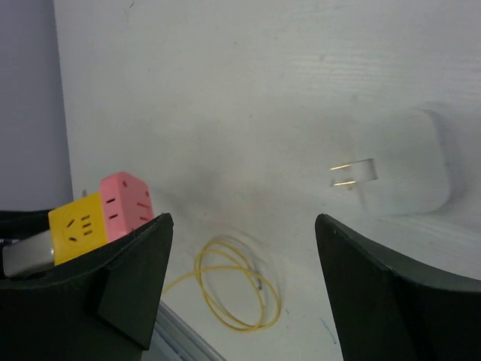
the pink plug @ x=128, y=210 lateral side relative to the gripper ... left
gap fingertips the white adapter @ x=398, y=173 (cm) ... 11.8
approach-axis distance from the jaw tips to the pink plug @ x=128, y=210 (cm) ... 4.7
